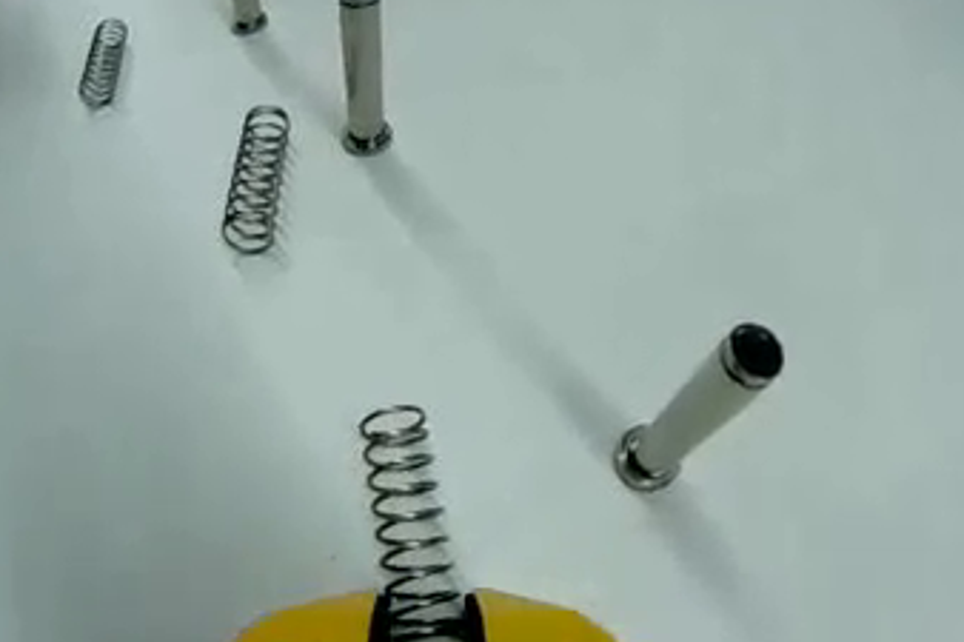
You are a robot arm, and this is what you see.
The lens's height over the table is fourteen centimetres.
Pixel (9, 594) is zero centimetres above the table.
